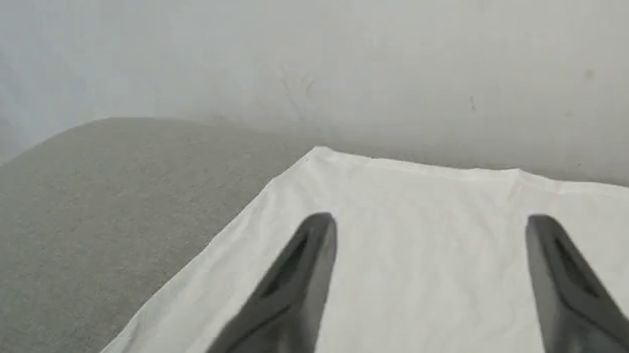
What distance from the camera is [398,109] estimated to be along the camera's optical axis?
1.980 feet

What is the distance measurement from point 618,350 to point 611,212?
0.309 metres

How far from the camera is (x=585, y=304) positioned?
7.5 centimetres

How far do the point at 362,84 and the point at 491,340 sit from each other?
408mm

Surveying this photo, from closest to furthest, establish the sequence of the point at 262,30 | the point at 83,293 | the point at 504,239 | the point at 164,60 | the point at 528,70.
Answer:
the point at 504,239, the point at 83,293, the point at 528,70, the point at 262,30, the point at 164,60

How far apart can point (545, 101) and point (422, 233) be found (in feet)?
0.773

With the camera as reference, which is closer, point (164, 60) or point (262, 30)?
point (262, 30)

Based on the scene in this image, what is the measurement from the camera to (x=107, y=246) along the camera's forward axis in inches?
16.88

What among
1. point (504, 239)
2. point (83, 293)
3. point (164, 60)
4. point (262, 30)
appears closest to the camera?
point (504, 239)

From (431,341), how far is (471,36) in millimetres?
332

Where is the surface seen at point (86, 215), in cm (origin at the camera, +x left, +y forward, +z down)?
(19.0, 48.0, 3.3)

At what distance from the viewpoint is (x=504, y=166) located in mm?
559

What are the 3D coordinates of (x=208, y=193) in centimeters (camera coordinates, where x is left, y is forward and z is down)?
(9.0, 46.7, 1.5)

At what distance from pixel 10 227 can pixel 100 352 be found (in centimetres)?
21.5

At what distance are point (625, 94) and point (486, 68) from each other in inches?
5.58

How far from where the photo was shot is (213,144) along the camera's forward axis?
0.566 metres

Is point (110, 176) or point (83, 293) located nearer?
point (83, 293)

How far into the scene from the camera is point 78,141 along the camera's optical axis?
641 millimetres

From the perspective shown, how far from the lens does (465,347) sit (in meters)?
0.265

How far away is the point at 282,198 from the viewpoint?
42.9cm

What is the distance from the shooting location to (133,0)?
76.7 cm

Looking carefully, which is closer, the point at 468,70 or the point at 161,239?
the point at 161,239

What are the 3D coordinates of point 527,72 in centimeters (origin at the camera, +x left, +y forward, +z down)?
(-21.3, 47.6, -10.6)
